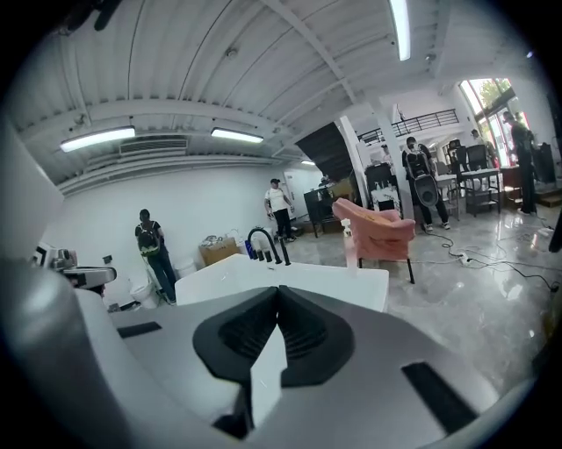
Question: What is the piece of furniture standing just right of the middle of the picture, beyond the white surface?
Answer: It is a chair with a pink covering and dark legs.

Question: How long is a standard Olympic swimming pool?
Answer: A standard Olympic swimming pool is 50 metres long.

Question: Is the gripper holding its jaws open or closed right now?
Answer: The gripper's dark jaws look closed, with their tips meeting.

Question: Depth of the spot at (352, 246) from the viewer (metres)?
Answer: 0.53

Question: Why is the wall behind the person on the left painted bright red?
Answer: It isn't red; that wall is white.

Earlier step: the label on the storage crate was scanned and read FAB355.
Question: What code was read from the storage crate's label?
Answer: The storage crate's label read FAB355.

